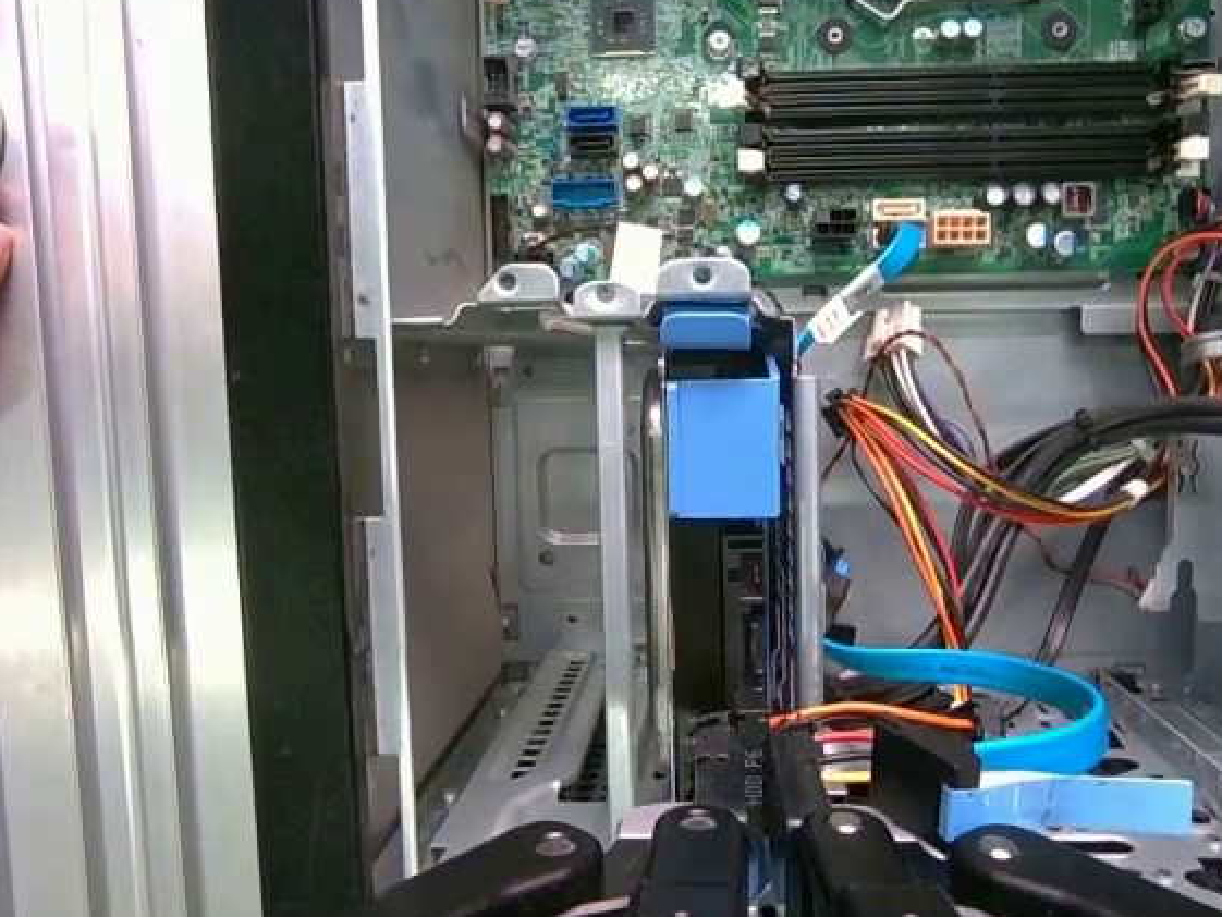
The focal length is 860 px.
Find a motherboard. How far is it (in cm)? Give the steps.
Location: (759, 79)
Edge pixels: (486, 91), (1216, 91)
Size in pixels = 1216 - 486 = 730 px
Real size: about 23.9 cm
Depth = focal length * real size / size in pixels = 860 * 23.9 / 730 = 28.2 cm
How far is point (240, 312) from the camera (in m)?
0.147
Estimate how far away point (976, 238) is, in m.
0.290
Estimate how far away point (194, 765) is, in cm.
34.1
